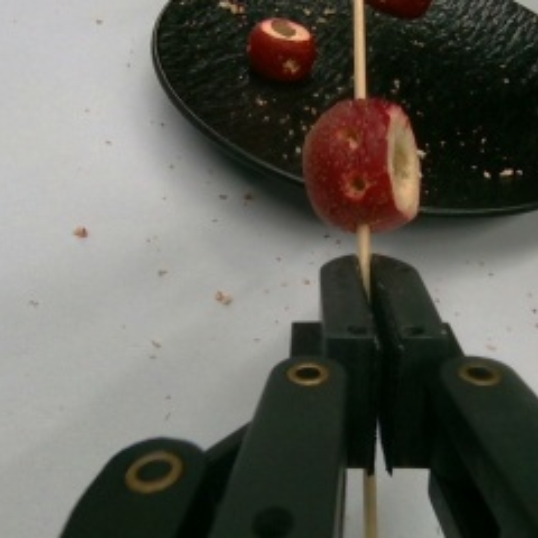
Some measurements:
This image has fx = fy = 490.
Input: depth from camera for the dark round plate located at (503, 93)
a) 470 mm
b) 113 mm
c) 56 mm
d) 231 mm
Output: d)
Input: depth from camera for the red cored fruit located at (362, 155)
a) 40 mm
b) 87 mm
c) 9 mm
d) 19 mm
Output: b)
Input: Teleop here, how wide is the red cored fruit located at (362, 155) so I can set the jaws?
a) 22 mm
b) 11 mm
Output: a)
